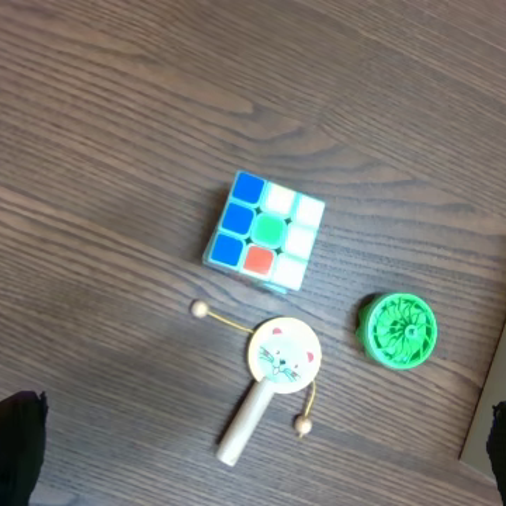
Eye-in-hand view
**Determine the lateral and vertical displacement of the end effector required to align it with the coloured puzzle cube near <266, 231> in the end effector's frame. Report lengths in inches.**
0.1 in to the left / 1.2 in down.

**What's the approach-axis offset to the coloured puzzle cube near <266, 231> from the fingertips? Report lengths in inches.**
6.7 in.

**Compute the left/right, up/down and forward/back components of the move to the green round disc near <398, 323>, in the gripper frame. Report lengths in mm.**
87 mm to the right / 106 mm down / 187 mm forward.

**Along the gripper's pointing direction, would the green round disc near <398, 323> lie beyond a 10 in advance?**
No.

